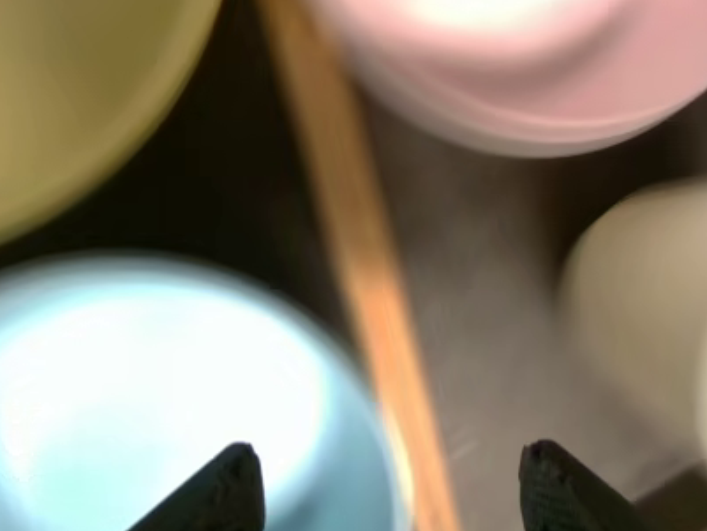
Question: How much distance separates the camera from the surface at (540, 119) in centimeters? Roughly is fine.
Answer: 12 cm

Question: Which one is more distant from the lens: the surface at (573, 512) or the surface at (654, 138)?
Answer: the surface at (654, 138)

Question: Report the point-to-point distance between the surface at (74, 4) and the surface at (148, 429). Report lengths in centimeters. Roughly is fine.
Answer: 12 cm

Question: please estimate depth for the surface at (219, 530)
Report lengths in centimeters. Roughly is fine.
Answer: 7 cm

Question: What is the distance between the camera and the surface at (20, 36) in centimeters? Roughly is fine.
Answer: 15 cm

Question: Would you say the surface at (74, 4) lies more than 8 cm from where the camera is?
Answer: yes

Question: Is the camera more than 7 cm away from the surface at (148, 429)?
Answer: yes

